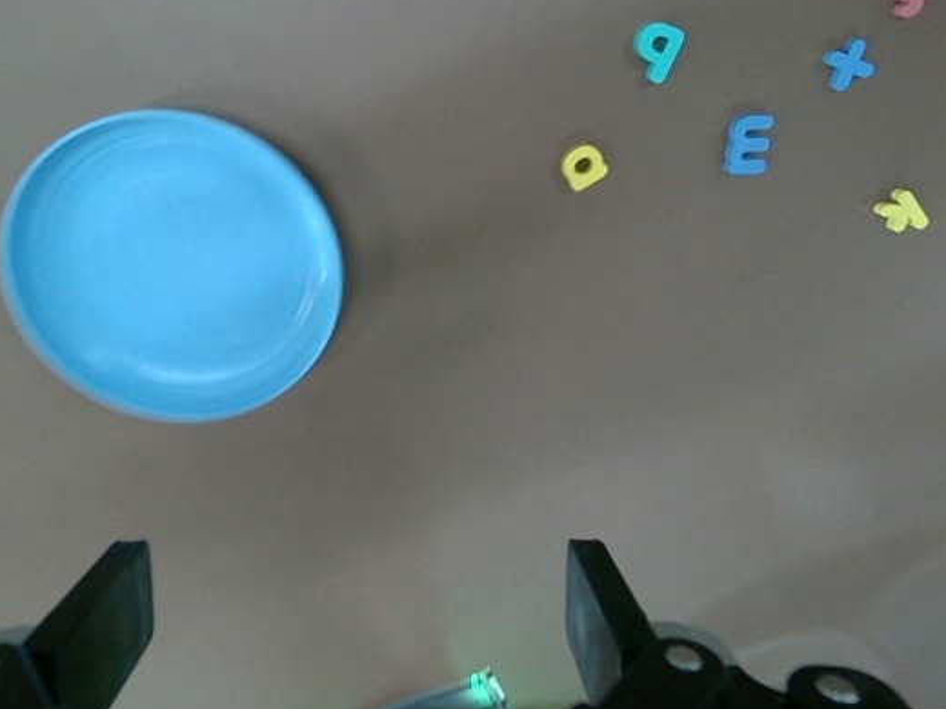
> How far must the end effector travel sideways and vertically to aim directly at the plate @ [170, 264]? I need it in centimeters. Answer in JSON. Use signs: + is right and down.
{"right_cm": -13.4, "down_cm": -5.4}
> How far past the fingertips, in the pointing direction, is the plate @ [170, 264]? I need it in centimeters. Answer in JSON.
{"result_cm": 27.2}
